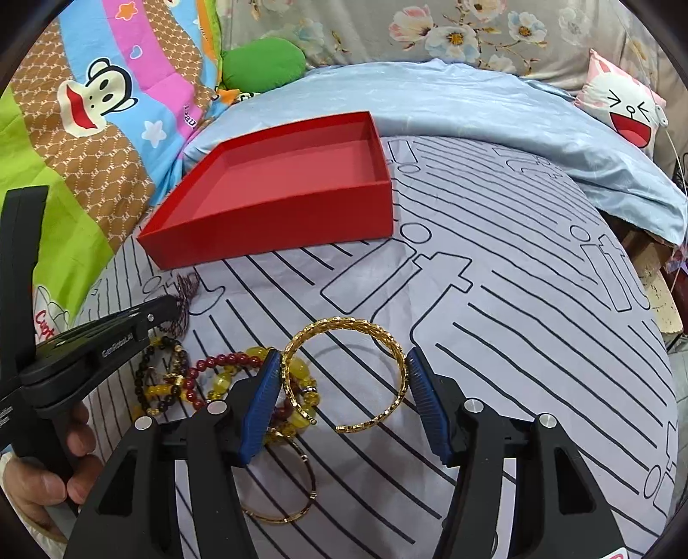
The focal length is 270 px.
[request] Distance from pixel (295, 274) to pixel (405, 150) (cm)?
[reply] 23.7 centimetres
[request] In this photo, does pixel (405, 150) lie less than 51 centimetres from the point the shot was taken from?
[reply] yes
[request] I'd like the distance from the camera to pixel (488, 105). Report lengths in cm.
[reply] 37.2 centimetres
